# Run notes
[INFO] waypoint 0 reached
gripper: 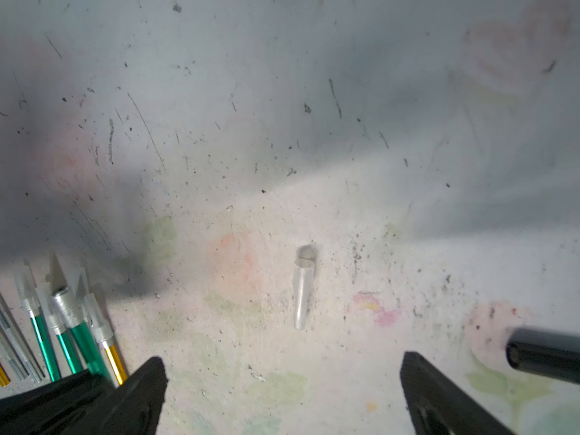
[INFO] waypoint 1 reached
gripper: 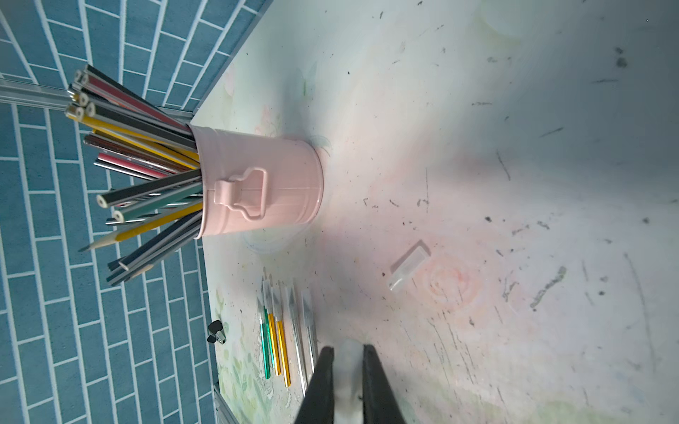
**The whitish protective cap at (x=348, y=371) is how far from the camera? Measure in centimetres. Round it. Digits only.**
7

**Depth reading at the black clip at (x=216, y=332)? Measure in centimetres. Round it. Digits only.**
57

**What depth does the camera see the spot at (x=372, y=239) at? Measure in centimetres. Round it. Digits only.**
22

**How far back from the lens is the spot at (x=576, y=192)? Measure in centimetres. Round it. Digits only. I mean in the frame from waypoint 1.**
12

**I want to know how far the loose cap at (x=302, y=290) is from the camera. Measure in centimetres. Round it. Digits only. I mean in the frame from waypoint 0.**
16

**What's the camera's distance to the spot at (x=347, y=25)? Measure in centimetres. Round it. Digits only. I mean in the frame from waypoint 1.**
21

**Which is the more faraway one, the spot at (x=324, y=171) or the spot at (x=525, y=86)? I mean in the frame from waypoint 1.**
spot at (x=324, y=171)

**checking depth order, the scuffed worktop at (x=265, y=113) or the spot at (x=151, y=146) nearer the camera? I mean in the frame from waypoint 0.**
scuffed worktop at (x=265, y=113)

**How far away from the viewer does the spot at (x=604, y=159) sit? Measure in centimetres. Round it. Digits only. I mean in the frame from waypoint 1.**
11

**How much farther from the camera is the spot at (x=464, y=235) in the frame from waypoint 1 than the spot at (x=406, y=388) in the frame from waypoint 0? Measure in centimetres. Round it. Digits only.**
7

